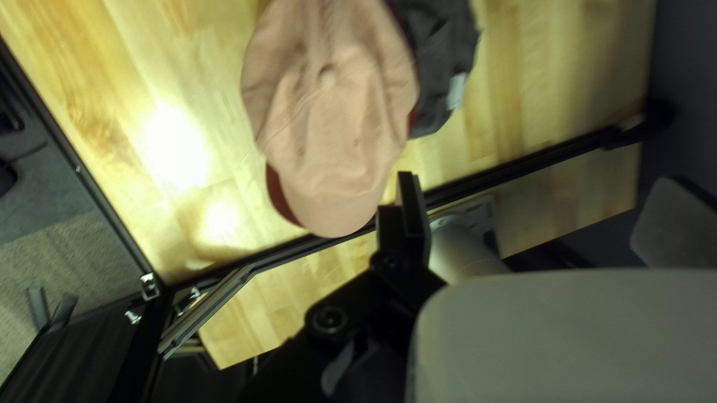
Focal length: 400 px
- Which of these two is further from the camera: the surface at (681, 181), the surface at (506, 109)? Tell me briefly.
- That would be the surface at (506, 109).
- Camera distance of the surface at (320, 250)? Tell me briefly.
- Its depth is about 0.524 meters.
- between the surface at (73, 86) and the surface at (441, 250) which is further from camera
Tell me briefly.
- That would be the surface at (441, 250).
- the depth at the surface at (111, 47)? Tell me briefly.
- Depth: 0.388 meters.
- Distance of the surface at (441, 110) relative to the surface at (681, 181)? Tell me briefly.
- 0.309 meters or so.
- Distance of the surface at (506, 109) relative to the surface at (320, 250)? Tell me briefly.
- Straight line: 0.301 meters.
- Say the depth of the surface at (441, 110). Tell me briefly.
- Approximately 0.423 meters.
